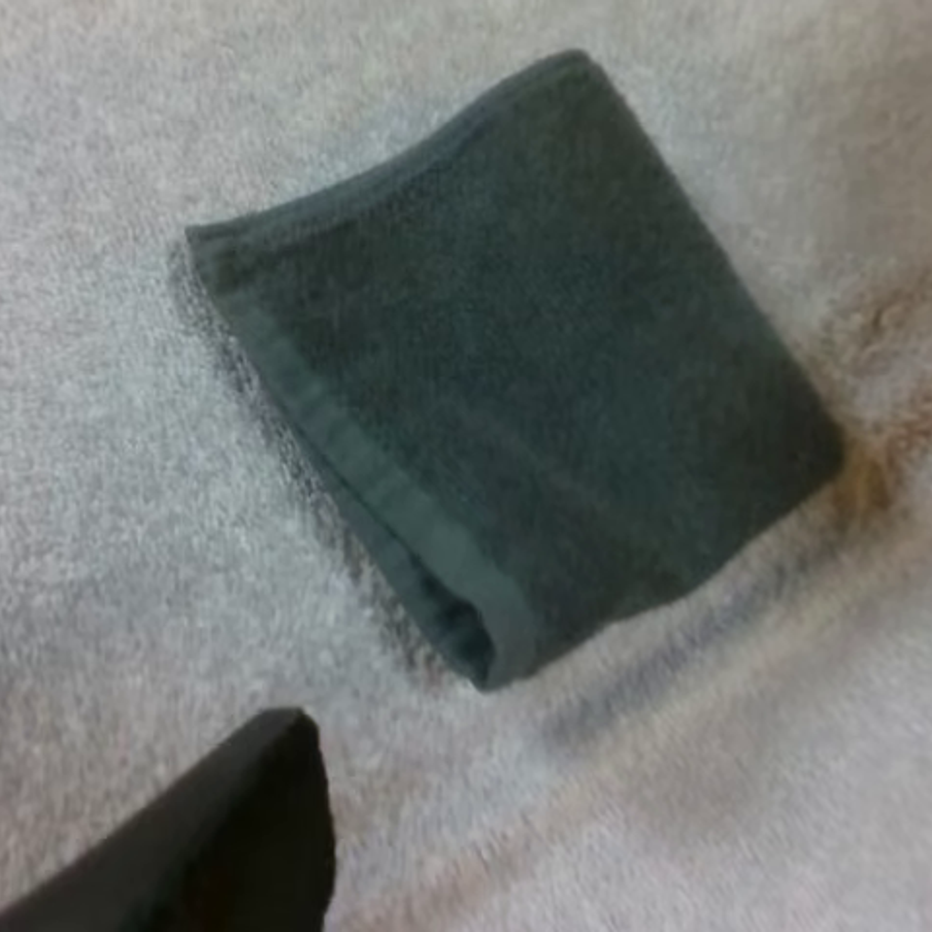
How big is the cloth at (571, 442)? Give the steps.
True size ≈ 15.4 cm
Edges: (399, 158), (668, 601)
Size in the image = √((668 − 399)² + (601 − 158)²) = 518 px
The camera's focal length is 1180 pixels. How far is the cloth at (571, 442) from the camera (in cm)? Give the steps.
Depth = focal length × true size ÷ size in the image = 1180 × 15.4 ÷ 518 = 35.1 cm
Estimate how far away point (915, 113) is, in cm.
43.7
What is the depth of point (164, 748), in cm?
28.7
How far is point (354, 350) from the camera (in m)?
0.331
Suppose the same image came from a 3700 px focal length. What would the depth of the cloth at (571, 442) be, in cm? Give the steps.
Depth = focal length × true size ÷ size in the image = 3700 × 15.4 ÷ 518 = 110.0 cm
